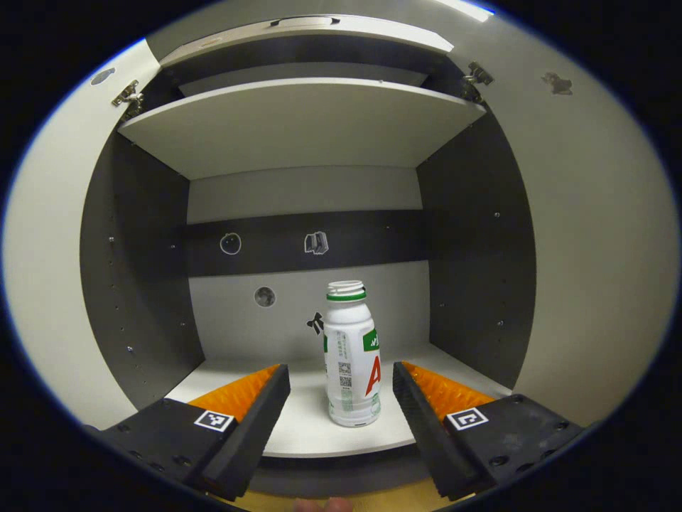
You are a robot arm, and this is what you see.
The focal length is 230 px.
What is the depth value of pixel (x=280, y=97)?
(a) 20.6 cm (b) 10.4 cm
a
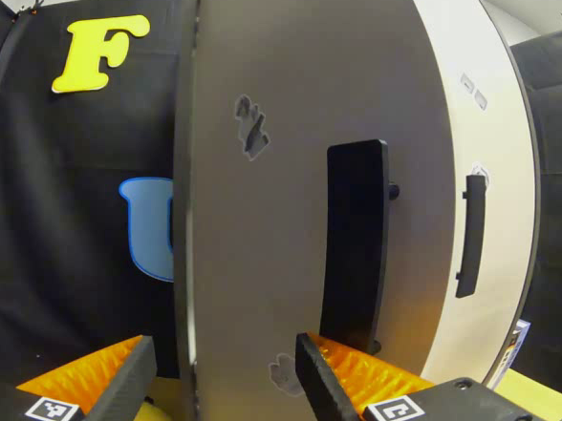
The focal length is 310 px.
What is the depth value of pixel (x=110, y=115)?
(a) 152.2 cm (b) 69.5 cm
b
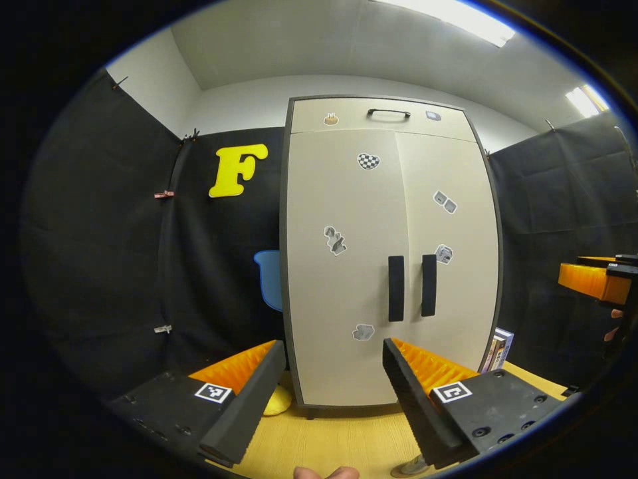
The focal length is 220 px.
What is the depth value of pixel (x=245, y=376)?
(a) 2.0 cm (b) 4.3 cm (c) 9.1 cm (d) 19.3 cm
c
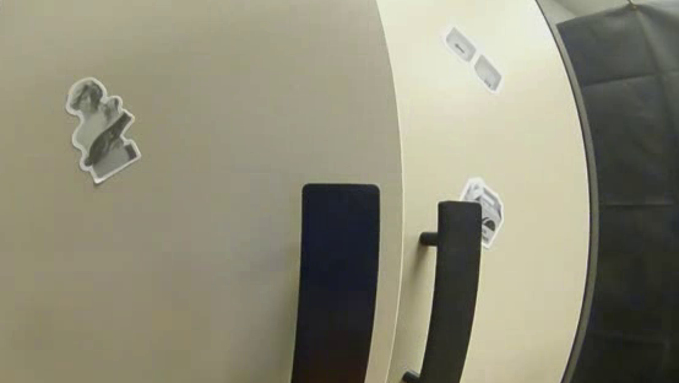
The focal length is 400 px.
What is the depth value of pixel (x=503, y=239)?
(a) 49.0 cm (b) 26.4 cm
b
